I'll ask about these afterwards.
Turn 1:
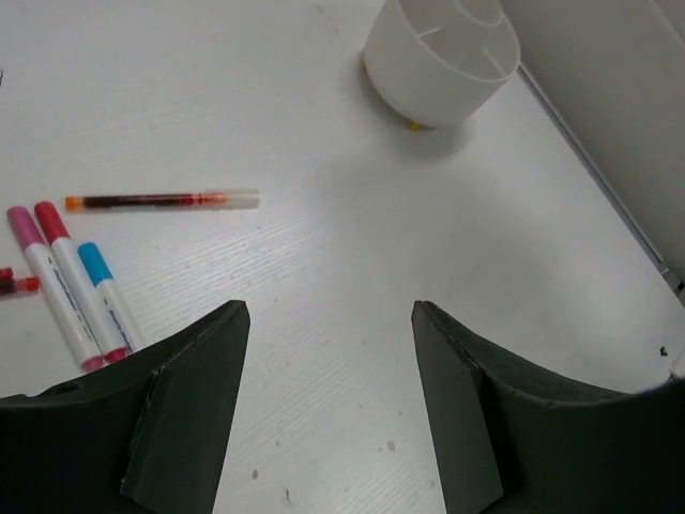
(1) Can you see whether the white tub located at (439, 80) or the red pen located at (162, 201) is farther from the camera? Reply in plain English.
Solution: The white tub lies farther out.
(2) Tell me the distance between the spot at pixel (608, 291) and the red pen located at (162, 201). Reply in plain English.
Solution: Straight line: 50.3 cm.
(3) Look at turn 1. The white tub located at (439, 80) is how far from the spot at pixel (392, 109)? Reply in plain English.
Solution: Straight line: 8.2 cm.
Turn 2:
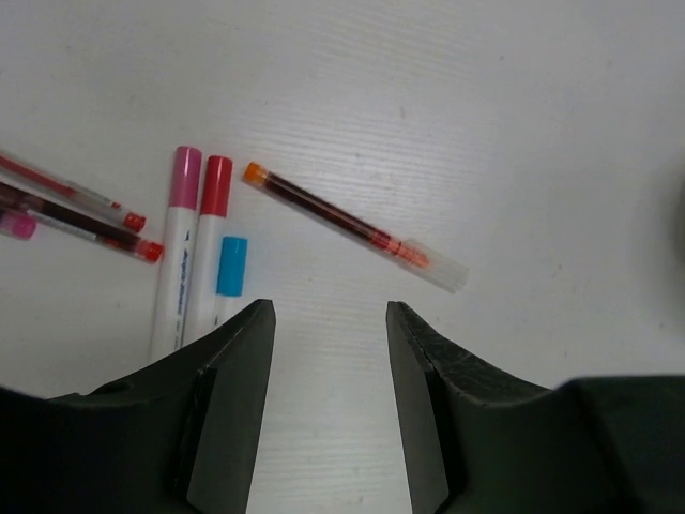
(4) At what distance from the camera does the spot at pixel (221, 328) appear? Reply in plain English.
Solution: 11.3 cm.
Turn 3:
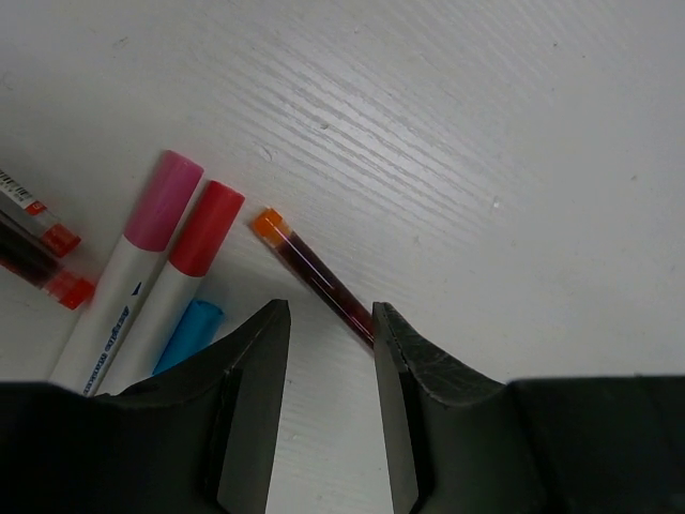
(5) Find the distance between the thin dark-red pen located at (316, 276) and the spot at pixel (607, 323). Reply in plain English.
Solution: About 15.9 cm.
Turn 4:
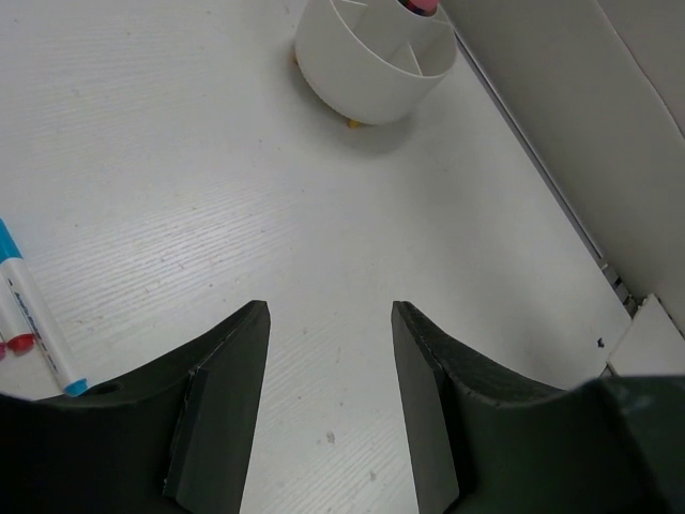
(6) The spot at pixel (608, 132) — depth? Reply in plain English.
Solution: I'd say 57.6 cm.
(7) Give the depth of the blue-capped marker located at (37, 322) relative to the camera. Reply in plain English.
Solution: Depth: 24.9 cm.
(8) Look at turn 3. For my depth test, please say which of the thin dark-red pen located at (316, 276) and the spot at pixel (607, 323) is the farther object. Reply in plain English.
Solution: The spot at pixel (607, 323).
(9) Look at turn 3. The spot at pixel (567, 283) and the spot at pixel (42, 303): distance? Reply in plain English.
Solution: Estimated: 21.1 cm.
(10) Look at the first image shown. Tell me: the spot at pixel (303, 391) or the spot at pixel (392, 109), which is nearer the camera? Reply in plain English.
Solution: It's the spot at pixel (303, 391).
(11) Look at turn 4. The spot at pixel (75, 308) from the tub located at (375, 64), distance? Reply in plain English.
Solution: It comes to 30.5 cm.
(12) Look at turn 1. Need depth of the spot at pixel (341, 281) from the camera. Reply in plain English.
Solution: Estimated at 36.6 cm.
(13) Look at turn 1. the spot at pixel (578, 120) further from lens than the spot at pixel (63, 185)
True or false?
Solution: true
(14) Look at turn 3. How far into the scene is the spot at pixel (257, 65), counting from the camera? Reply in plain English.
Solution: 13.3 cm from the camera.
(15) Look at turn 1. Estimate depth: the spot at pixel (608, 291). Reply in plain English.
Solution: I'd estimate 50.5 cm.
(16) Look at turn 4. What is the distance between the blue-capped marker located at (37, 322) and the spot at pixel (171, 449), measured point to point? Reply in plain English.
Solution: Estimated: 23.9 cm.
